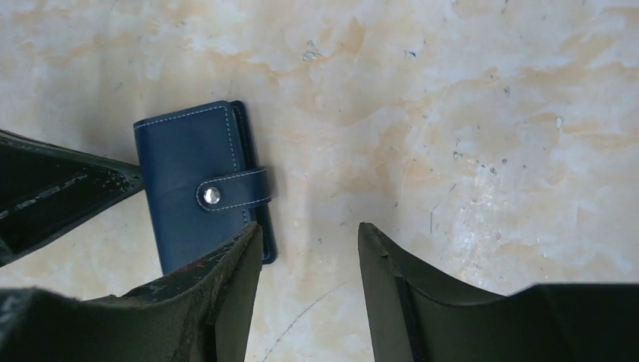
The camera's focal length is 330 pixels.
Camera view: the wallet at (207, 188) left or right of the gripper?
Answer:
Horizontally, the wallet at (207, 188) is offset from the gripper to the left.
